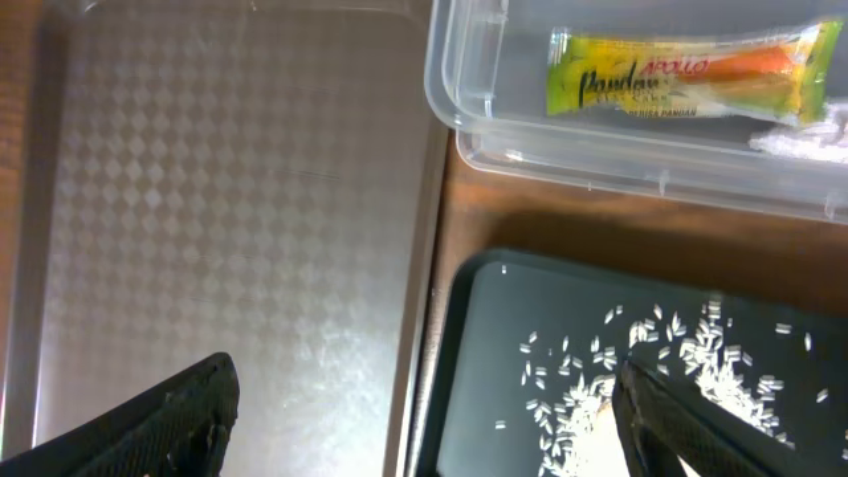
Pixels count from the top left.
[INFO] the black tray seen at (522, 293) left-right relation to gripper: right
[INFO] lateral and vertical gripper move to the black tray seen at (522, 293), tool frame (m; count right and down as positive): [0.060, 0.067]
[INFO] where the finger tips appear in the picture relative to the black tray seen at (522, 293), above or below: below
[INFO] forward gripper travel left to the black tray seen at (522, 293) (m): 0.148
